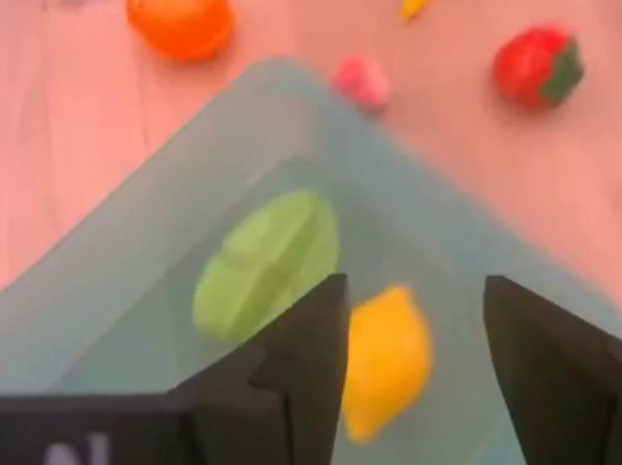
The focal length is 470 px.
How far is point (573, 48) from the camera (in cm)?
23.5
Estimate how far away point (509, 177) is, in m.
0.25
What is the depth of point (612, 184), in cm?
25.4
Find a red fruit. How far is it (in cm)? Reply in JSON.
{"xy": [537, 72], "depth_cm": 23.6}
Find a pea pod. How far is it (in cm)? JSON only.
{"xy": [276, 257], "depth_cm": 18.3}
